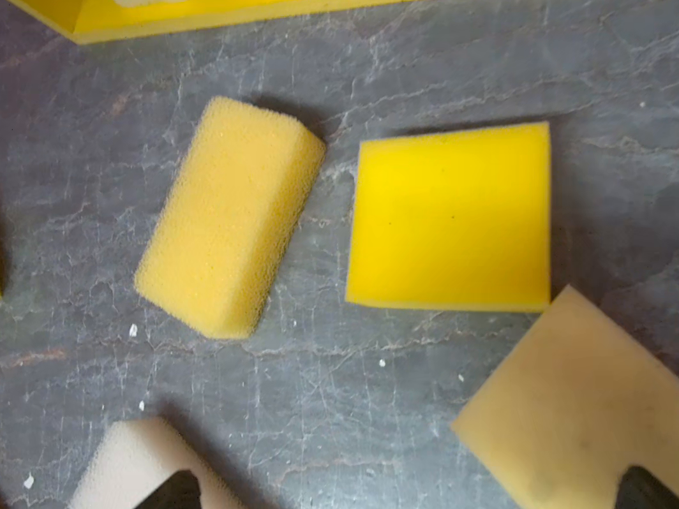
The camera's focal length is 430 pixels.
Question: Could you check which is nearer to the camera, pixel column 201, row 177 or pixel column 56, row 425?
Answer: pixel column 201, row 177

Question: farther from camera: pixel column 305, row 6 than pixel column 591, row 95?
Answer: yes

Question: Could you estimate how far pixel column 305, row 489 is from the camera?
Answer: 21.0 cm

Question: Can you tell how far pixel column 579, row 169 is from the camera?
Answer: 17.5 cm

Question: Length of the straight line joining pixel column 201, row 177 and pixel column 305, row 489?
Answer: 16.1 cm

